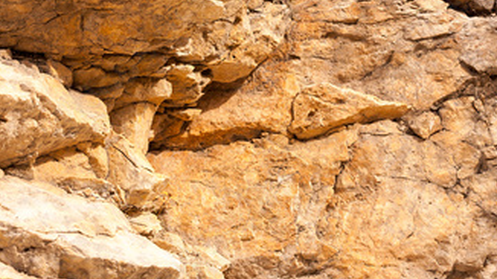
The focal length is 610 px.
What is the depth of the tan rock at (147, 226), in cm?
641.8
